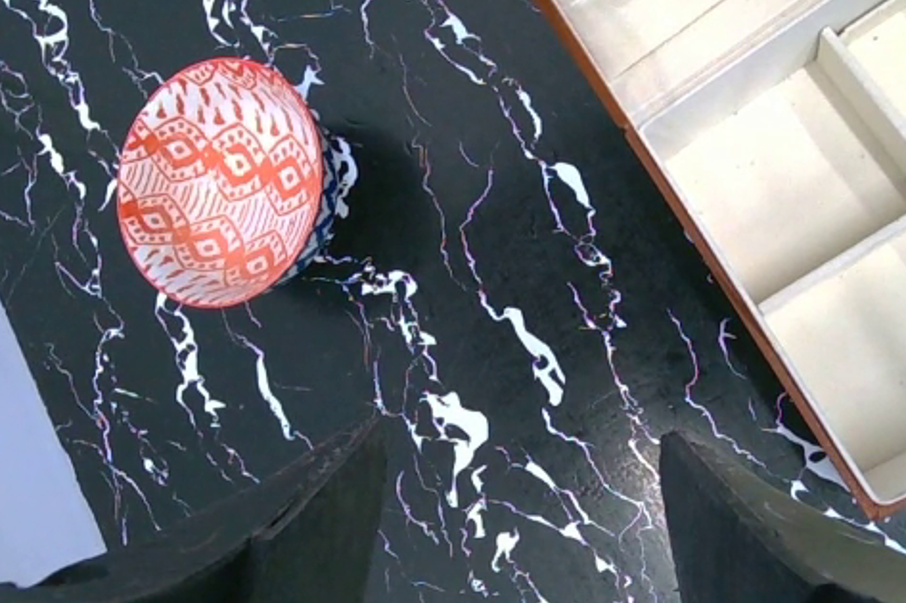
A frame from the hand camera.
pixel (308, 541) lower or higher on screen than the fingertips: lower
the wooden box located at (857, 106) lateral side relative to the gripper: right
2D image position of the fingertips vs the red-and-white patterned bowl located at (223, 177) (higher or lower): lower
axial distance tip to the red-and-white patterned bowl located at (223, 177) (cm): 24
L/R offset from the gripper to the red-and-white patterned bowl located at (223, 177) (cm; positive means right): -16
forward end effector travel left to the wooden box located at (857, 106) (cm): 19
